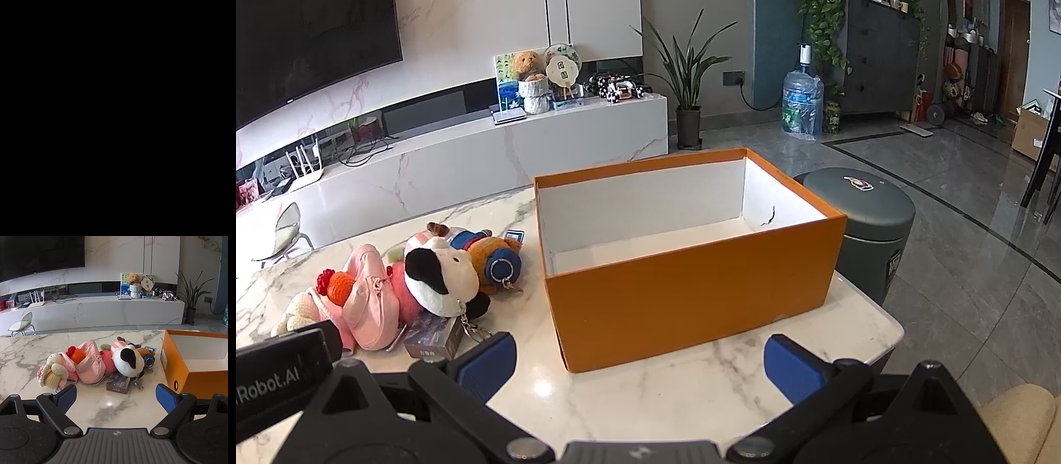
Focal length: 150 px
Question: Let me know whether the pink pouch at (90,364) is farther from the camera than 20 cm. Write 1 for yes and 0 for no.
Answer: 1

Question: Let me know whether the small dark card box at (119,382) is farther from the camera than 60 cm. Write 1 for yes and 0 for no.
Answer: 0

Question: Let me know whether the black-and-white plush at (129,362) is farther from the camera than 20 cm. Write 1 for yes and 0 for no.
Answer: 1

Question: Let me know whether the point at (100,422) is farther from the camera than 10 cm. Write 1 for yes and 0 for no.
Answer: 1

Question: Let me know whether the marble table at (14,361) is farther from the camera than 80 cm. Write 1 for yes and 0 for no.
Answer: 0

Question: Let me know whether the point at (81,275) is farther from the camera than 200 cm. Write 1 for yes and 0 for no.
Answer: 0

Question: camera to the open orange box at (212,377) distance pls
Give it in centimetres. Tell me briefly.
Answer: That's 28.8 cm.

